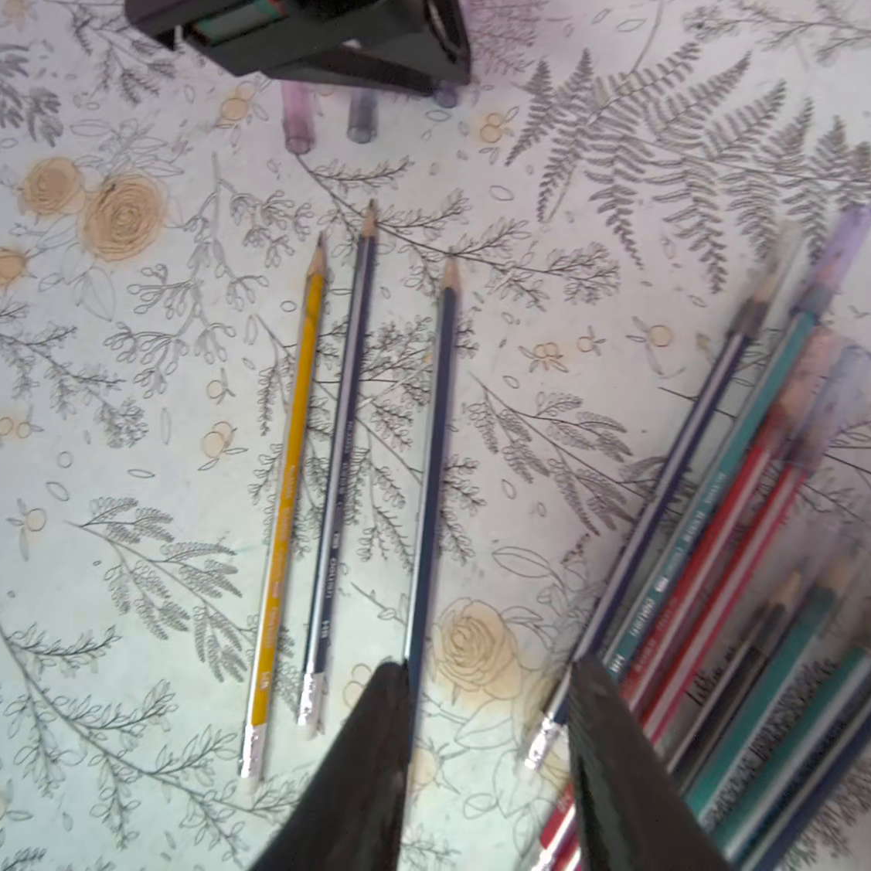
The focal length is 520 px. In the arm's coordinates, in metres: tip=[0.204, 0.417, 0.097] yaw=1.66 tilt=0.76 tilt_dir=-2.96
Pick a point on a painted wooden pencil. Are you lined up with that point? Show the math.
Painted wooden pencil: at (265, 656)
Where the gripper would land, going straight down: (510, 637)
Gap right in the picture ≈ -0.082 m
Gap up in the picture ≈ -0.007 m
Picture right, in the arm's axes = (cos(yaw), sin(yaw)) = (cos(1.66), sin(1.66)) = (-0.089, 0.996)
Picture up, in the arm's axes = (-sin(yaw), cos(yaw)) = (-0.996, -0.089)
Move = gap right · picture right + gap up · picture up = -0.082 · (-0.089, 0.996) + (-0.007) · (-0.996, -0.089) = (0.014, -0.081) m
Goal = tip + move = (0.204, 0.417) + (0.014, -0.081) = (0.218, 0.336) m
Distance to move = √(0.014² + (-0.081)²) = 0.082 m
Lined up (within 0.02 m)? 0.082 ≥ 0.02, so no
